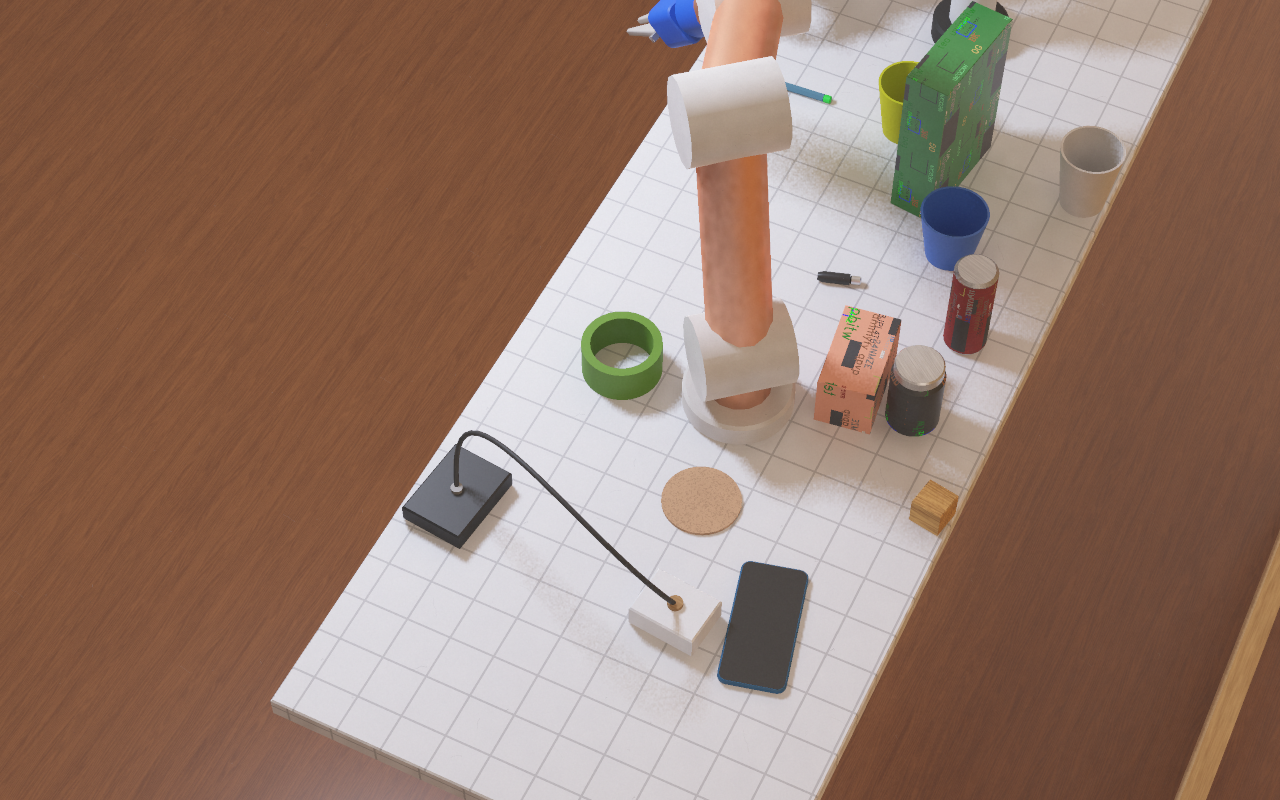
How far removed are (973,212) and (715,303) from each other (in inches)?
17.43

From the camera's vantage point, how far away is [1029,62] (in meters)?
3.118

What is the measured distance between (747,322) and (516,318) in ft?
4.848

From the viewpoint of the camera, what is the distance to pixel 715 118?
2445mm

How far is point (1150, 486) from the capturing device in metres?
3.851

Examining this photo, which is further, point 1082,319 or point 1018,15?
point 1082,319

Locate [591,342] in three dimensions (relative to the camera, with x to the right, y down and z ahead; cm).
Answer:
(-5.8, -6.9, 278.8)

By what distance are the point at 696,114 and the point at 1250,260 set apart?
1989 mm

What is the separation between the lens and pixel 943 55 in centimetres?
280.4

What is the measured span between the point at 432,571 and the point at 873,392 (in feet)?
1.800

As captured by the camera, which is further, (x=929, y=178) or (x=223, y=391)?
(x=223, y=391)

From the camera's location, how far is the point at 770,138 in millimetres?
2470

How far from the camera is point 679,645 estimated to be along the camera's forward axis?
2.567m

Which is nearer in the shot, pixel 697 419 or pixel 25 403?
pixel 697 419

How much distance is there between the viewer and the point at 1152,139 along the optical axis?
14.163 ft

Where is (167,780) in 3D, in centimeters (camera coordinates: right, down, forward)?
(-71.9, 57.9, 353.3)

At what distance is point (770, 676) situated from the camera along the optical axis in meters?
2.547
